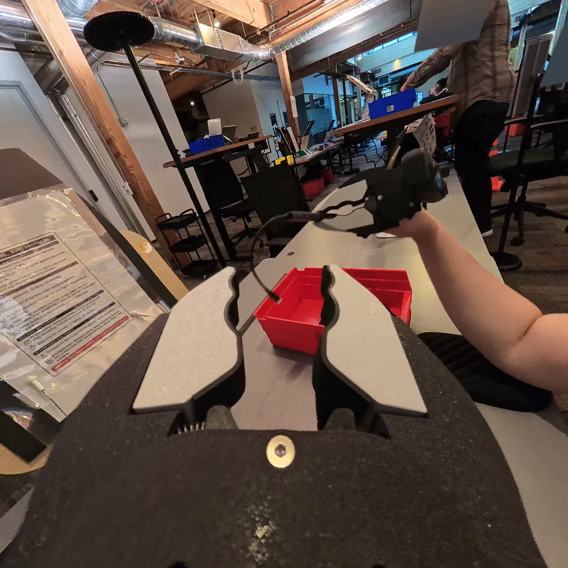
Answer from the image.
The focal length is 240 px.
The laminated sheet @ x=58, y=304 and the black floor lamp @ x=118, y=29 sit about 1955 mm from each other.
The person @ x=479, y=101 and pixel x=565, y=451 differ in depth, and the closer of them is pixel x=565, y=451.
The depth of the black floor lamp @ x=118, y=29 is 1399 mm.
